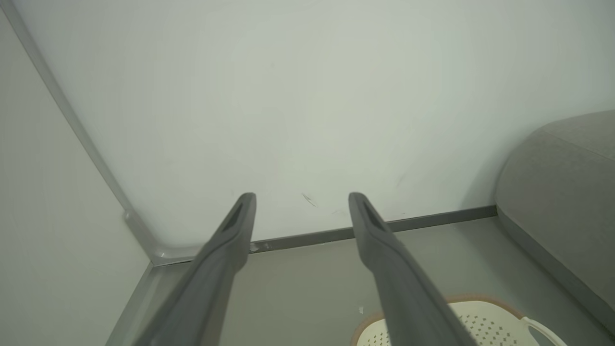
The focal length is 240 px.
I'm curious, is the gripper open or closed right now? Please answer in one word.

Open

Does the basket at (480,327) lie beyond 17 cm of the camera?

yep

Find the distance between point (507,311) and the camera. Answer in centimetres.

36.2

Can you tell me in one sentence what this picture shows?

Two dark gripper fingers reach over a grey surface toward a plain white wall, with a perforated cream-coloured object with a tan rim at the bottom and a rounded grey object on the right.

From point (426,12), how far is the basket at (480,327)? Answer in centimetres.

58.9

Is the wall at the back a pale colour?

Yes, it's whitish.

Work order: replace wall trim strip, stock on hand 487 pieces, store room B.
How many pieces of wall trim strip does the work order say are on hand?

487 pieces

